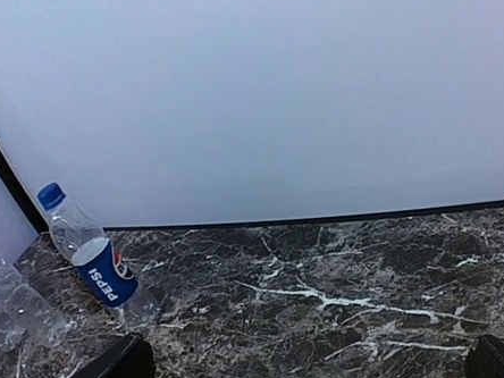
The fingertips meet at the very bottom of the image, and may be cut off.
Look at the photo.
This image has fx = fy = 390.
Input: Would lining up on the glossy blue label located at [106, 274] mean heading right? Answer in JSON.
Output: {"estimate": false}
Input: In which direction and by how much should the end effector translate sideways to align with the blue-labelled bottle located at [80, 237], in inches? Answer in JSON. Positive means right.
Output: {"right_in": -10.5}
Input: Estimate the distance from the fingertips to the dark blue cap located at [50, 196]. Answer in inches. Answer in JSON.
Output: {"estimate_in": 16.0}
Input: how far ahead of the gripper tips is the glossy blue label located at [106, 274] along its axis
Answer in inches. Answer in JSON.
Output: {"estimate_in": 10.1}
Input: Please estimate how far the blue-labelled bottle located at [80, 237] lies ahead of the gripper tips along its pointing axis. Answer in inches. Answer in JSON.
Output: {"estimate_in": 9.9}
